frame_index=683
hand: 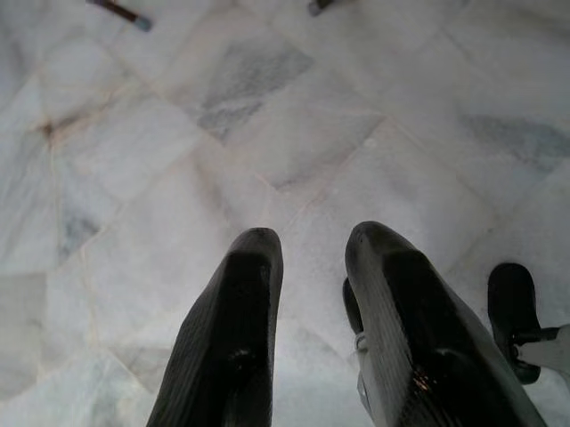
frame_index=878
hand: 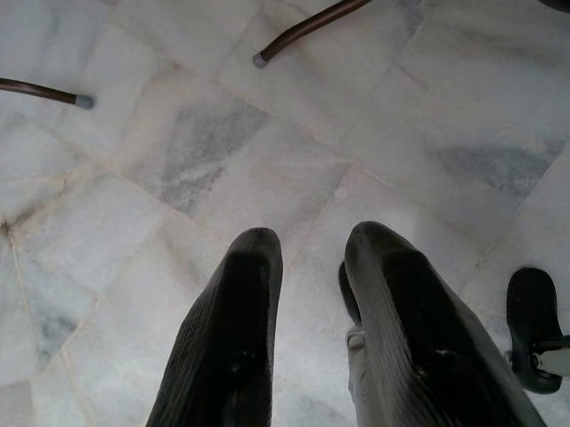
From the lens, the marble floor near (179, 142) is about 71.6 cm away.
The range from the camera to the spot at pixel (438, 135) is 65.2 cm.
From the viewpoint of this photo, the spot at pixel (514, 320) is 60.0 cm away.
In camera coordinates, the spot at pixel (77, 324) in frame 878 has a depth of 72.0 cm.
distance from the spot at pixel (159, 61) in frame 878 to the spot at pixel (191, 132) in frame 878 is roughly 17.1 cm
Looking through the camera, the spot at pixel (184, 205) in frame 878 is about 70.5 cm away.
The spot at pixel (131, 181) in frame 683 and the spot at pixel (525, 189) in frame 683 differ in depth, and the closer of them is the spot at pixel (525, 189) in frame 683.
